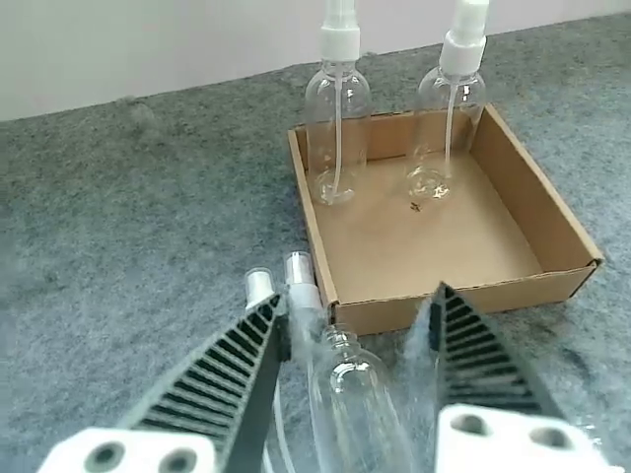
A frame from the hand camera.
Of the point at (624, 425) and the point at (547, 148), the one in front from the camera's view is the point at (624, 425).
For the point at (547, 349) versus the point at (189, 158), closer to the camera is the point at (547, 349).
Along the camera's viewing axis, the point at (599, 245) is 29.7 centimeters out.
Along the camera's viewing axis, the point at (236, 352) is 10.7 centimeters out.
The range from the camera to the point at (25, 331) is 26.8 centimeters.
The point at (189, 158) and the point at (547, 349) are 28.8 centimeters apart.
